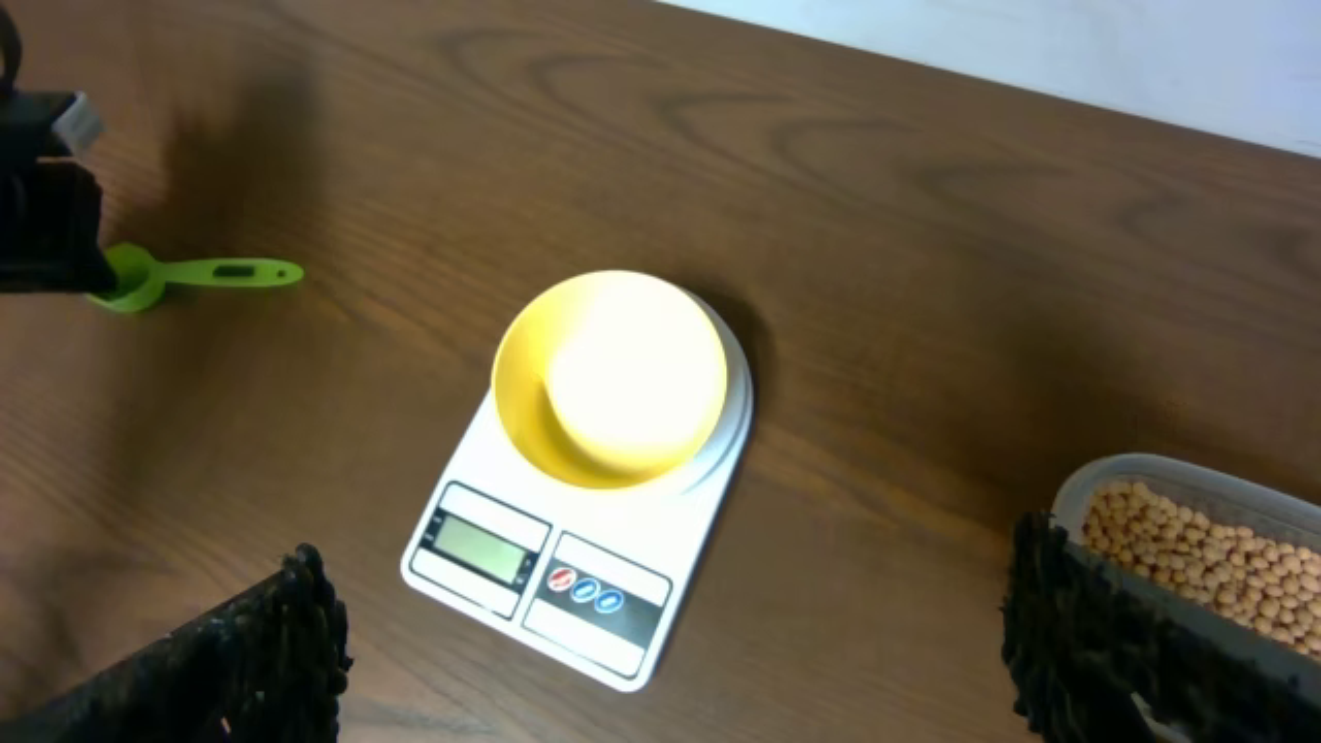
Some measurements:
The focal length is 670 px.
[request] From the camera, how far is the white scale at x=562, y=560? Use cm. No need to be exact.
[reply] 36 centimetres
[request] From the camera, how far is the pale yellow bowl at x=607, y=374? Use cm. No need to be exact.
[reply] 38 centimetres
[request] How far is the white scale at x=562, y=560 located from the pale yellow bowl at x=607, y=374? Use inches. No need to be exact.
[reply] 4 inches
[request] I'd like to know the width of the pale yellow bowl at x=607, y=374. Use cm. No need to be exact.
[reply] 12 centimetres
